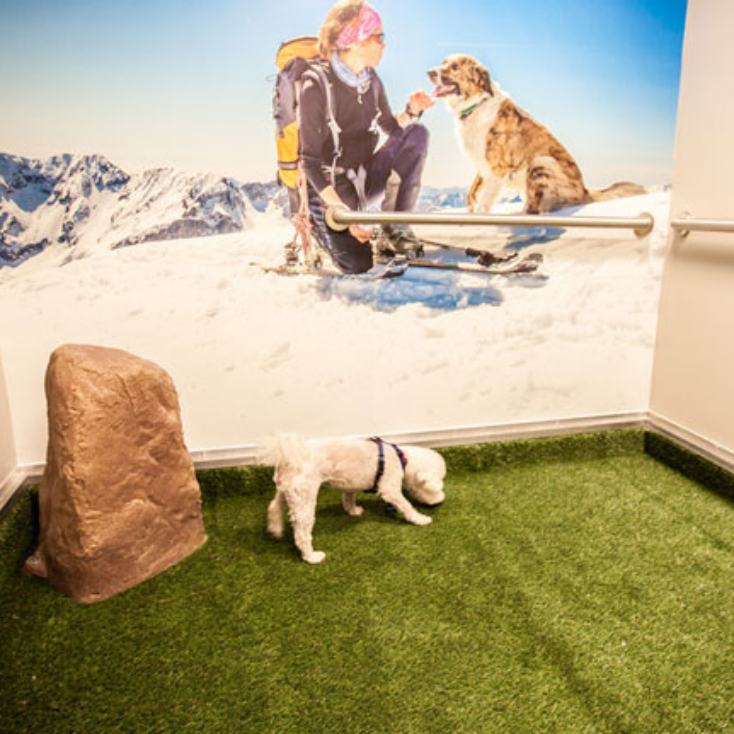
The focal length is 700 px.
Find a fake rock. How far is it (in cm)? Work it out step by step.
Location: (111, 474)
Edges: (108, 348), (114, 593)
Apparent span = sqrt((114 - 108)^2 + (593 - 348)^2) = 245 px
Actual span: about 60.8 cm
Depth = focal length * actual span / apparent span = 700 * 60.8 / 245 = 173.7 cm
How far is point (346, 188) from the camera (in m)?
2.19
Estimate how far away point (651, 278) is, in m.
2.54
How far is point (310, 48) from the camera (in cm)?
206.1
